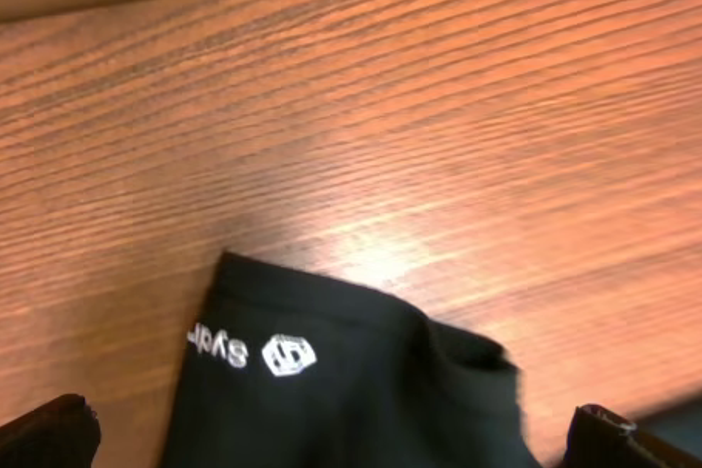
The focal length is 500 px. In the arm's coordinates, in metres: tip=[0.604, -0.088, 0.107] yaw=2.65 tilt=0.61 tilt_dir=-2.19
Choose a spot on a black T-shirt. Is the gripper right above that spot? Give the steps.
Black T-shirt: at (346, 422)
Where the gripper would land: (305, 370)
Offset right in the image ≈ 0.017 m
Offset up in the image ≈ -0.021 m
Image right, in the arm's axes = (cos(yaw), sin(yaw)) = (cos(2.65), sin(2.65)) = (-0.882, 0.472)
Image up, in the arm's axes = (-sin(yaw), cos(yaw)) = (-0.472, -0.882)
Move = offset right × image right + offset up × image up = 0.017 × (-0.882, 0.472) + (-0.021) × (-0.472, -0.882) = (-0.005, 0.027) m
New position = tip + move = (0.604, -0.088) + (-0.005, 0.027) = (0.599, -0.061) m
Distance to move = √((-0.005)² + 0.027²) = 0.027 m
Lined up (within 0.02 m)? 0.027 ≥ 0.02, so no
